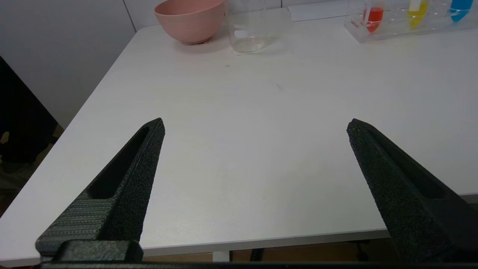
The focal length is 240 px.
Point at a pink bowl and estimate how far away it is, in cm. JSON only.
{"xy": [189, 18], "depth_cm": 44.6}
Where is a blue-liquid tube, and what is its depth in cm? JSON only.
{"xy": [460, 11], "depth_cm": 41.5}
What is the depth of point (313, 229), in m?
0.212
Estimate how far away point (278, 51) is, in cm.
43.5
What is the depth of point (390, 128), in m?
0.280
